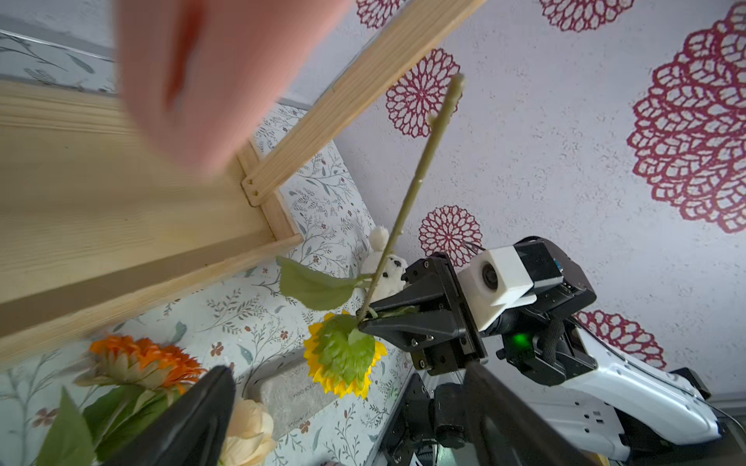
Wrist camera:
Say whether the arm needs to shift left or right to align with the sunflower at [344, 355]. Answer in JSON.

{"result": "left"}

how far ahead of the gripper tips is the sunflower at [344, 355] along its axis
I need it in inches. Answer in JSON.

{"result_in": 4.2}

